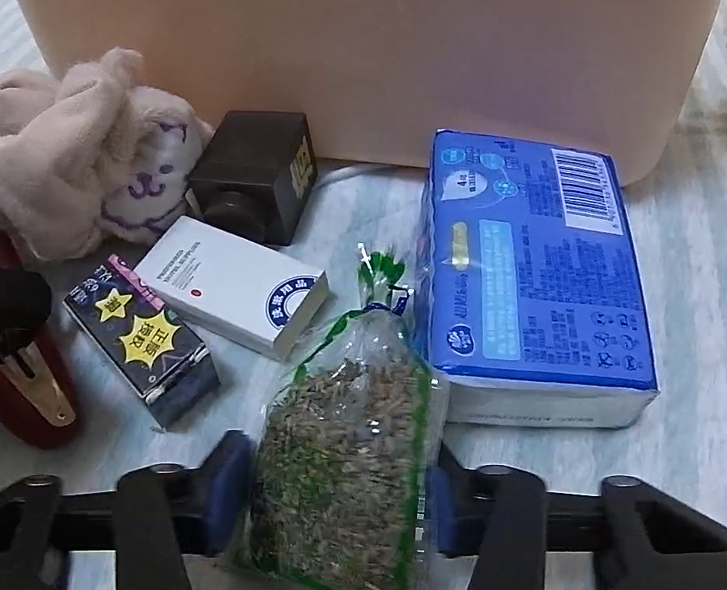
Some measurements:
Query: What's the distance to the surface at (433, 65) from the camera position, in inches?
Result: 7.3 in
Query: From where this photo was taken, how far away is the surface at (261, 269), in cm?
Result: 18.5 cm
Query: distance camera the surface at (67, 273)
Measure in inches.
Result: 8.0 in
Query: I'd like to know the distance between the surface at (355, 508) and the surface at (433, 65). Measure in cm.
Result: 14.4 cm
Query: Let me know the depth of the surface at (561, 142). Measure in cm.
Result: 20.4 cm
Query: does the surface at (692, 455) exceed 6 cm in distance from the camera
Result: yes
